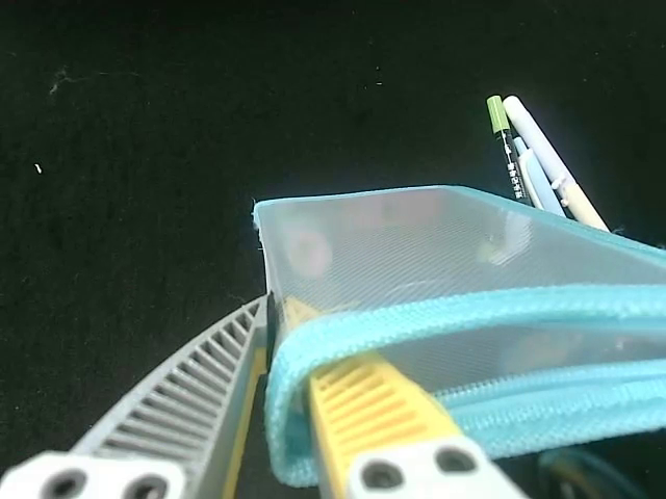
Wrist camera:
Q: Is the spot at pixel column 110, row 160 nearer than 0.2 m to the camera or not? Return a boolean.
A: False
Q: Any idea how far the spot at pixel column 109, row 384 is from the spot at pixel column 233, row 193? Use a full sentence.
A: The Euclidean distance from the spot at pixel column 109, row 384 to the spot at pixel column 233, row 193 measures 0.14 m.
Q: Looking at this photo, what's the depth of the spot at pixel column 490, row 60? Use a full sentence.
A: Seen from the camera, the spot at pixel column 490, row 60 lies at a depth of 0.36 m.
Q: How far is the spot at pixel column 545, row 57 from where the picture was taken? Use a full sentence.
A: From the viewpoint of this photo, the spot at pixel column 545, row 57 is 0.37 m away.
